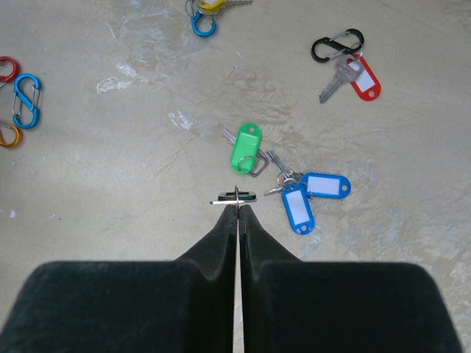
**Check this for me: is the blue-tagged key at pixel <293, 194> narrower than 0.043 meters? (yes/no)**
yes

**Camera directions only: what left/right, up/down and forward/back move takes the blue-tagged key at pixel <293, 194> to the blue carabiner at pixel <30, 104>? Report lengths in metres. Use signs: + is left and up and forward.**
(+0.245, +0.084, +0.000)

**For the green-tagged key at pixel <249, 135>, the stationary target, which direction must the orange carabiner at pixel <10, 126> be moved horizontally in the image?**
right

